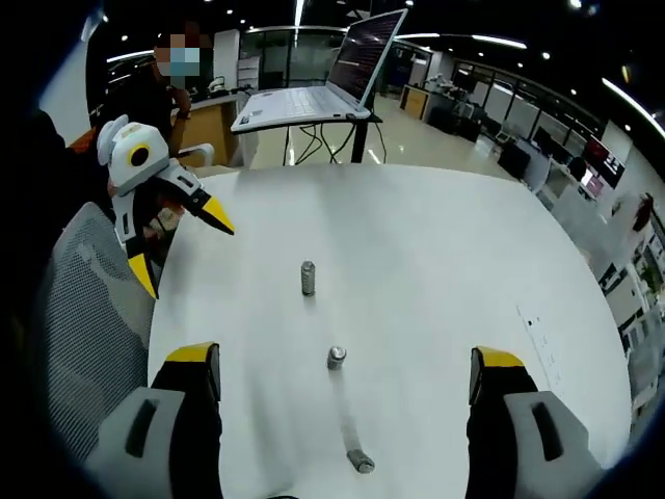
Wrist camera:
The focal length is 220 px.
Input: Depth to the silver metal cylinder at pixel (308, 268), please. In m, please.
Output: 0.236 m.
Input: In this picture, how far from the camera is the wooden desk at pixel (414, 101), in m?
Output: 3.841 m.
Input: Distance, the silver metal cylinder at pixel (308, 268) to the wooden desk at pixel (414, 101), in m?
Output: 5.242 m.
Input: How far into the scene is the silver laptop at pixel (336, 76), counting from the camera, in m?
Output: 0.465 m.
